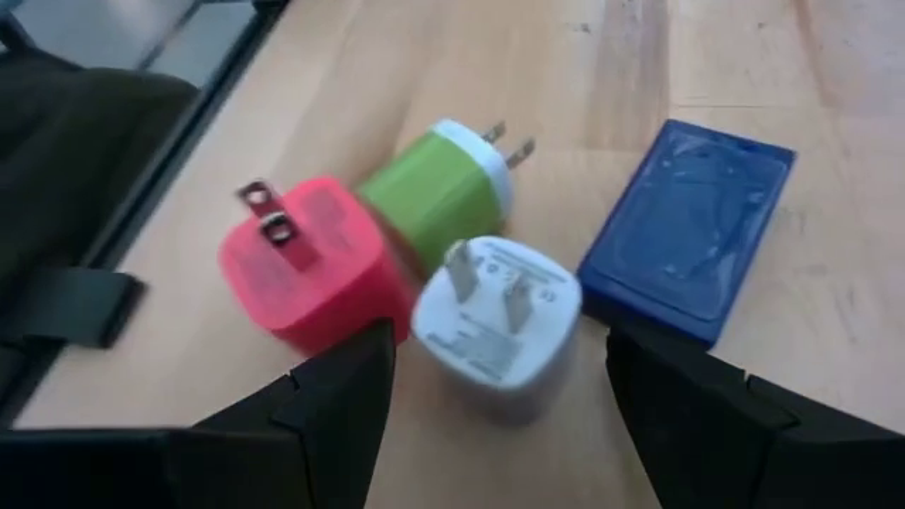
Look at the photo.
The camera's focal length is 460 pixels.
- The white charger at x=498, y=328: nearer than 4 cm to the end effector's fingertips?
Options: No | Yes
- Yes
